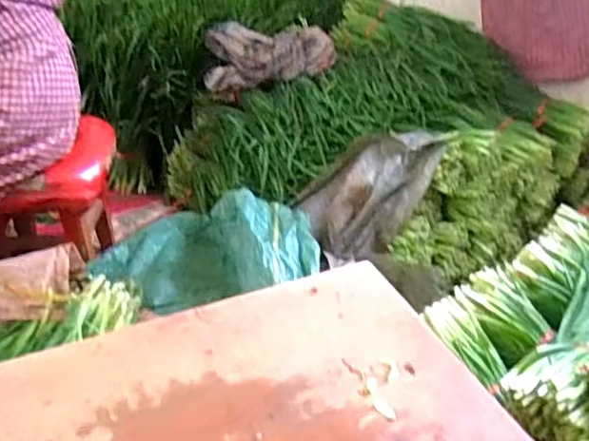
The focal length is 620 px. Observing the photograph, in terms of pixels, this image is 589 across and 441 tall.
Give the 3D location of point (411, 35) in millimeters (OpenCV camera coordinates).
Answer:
(278, -440, 1462)

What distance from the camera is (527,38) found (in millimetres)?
1372

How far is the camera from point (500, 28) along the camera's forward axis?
141.4 cm

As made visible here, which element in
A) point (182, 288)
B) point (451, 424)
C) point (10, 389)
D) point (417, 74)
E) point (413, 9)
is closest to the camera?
point (451, 424)

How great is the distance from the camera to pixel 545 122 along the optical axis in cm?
134.3

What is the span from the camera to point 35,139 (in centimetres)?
102.8

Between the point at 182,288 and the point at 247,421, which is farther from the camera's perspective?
the point at 182,288

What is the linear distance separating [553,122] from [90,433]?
3.858 feet

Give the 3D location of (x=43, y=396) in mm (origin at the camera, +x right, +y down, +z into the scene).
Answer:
(-218, 153, 533)

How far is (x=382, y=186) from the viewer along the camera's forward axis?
3.651 ft

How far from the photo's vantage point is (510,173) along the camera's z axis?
1.210 metres

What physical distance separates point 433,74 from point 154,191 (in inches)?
29.07

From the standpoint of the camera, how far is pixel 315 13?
156.3cm

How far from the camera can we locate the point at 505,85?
1.384 m

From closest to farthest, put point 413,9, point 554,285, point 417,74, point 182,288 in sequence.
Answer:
1. point 554,285
2. point 182,288
3. point 417,74
4. point 413,9

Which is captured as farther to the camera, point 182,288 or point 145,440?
point 182,288

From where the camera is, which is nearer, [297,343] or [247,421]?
[247,421]

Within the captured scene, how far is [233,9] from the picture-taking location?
4.894ft

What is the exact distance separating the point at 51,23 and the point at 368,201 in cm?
62.0

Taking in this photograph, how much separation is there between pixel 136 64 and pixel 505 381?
1.055 m

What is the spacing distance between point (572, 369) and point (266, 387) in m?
0.388

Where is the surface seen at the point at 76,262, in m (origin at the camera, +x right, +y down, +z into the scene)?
(-0.382, 0.074, 1.078)

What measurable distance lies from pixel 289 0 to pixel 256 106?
35.0 centimetres
